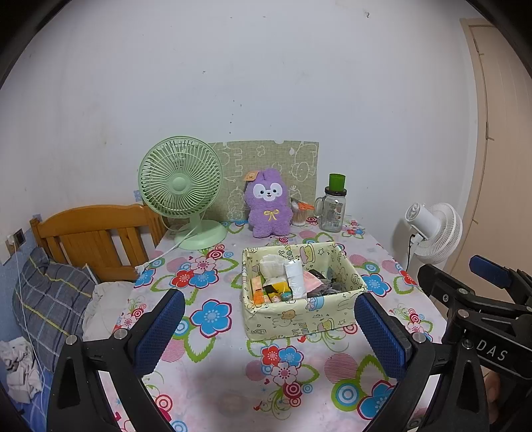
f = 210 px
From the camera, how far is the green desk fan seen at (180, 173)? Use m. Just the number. 0.424
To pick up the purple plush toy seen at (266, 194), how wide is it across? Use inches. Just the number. 4.8
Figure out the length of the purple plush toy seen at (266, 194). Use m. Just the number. 0.207
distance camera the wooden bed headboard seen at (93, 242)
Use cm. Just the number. 65.9
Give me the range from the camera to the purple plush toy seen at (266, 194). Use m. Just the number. 0.616
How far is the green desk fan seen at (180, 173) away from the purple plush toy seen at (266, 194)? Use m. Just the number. 0.276
